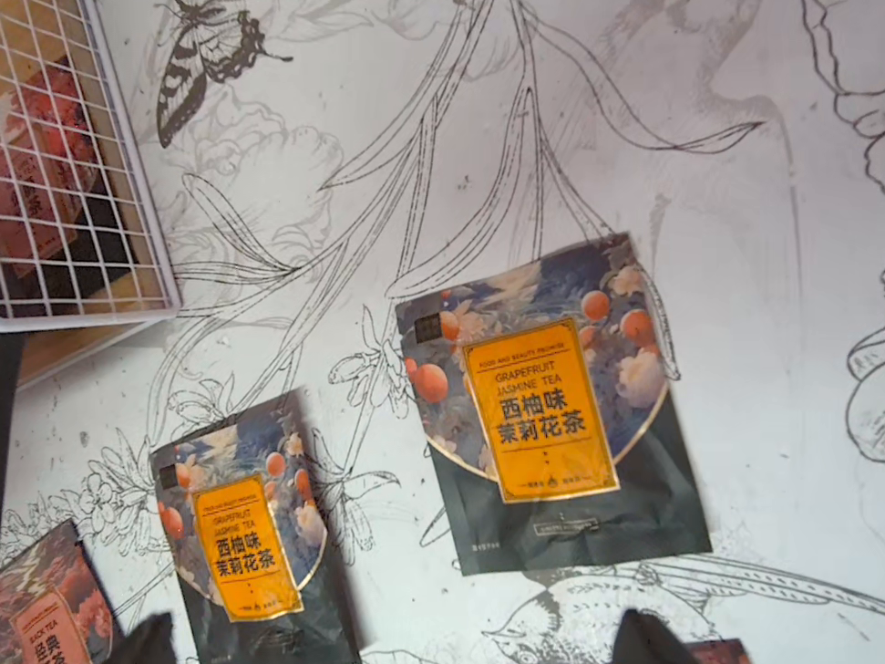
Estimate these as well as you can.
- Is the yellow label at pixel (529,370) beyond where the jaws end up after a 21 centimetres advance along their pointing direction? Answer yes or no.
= No.
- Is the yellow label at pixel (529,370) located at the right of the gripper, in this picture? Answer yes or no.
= Yes.
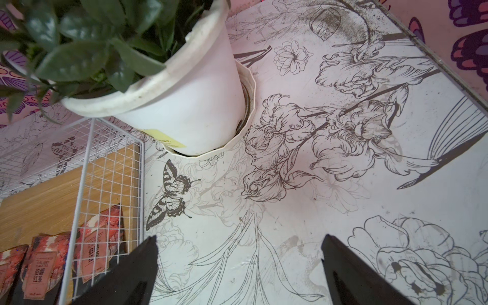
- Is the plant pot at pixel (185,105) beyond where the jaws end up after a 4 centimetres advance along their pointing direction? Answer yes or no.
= Yes.
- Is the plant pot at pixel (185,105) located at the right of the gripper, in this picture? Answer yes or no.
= No.
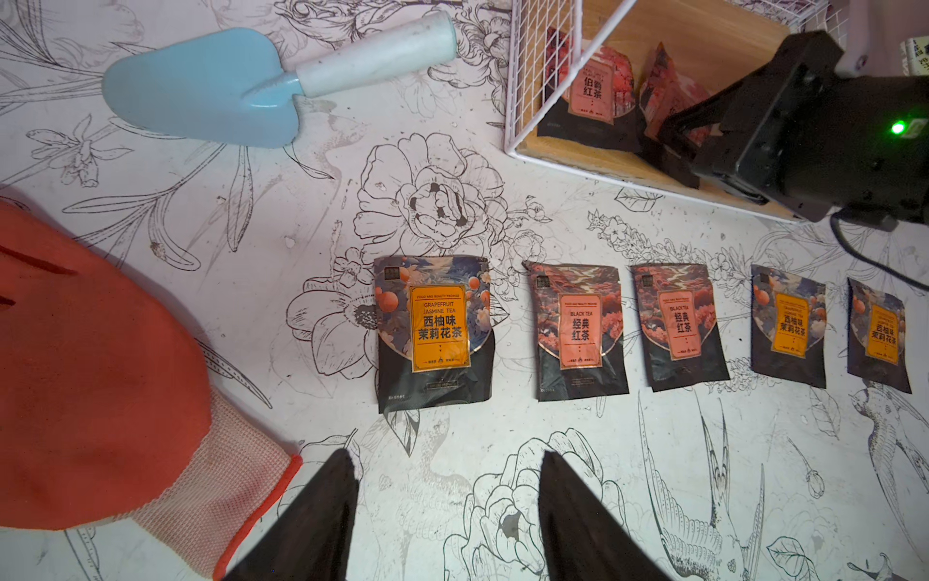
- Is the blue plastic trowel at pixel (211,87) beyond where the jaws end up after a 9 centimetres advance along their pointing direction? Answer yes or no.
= Yes.
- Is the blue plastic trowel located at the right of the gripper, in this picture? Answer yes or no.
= No.
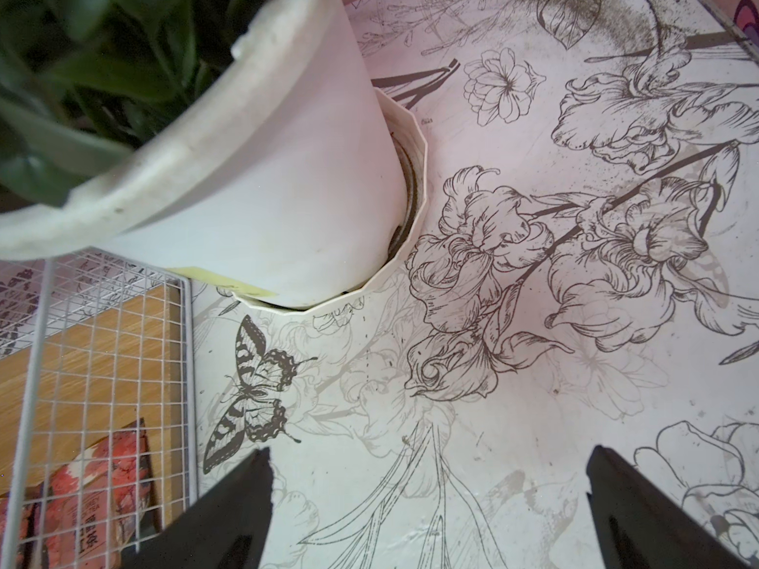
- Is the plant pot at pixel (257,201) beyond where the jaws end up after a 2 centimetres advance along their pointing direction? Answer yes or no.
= Yes.
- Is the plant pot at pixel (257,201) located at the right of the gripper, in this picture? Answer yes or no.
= No.
